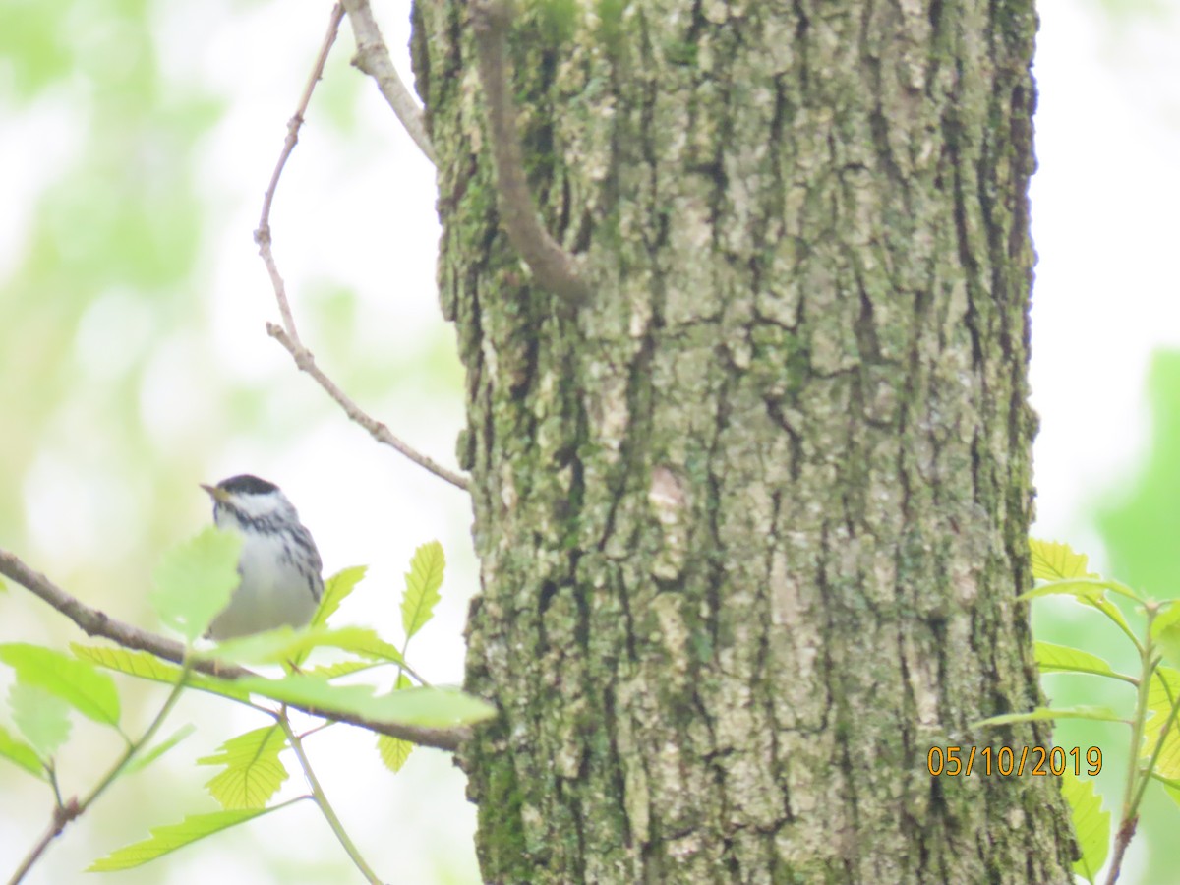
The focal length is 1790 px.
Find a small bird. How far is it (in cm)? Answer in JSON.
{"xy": [265, 559], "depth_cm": 87.3}
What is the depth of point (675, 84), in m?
0.449
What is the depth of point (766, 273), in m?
0.446
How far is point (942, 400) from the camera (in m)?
0.450
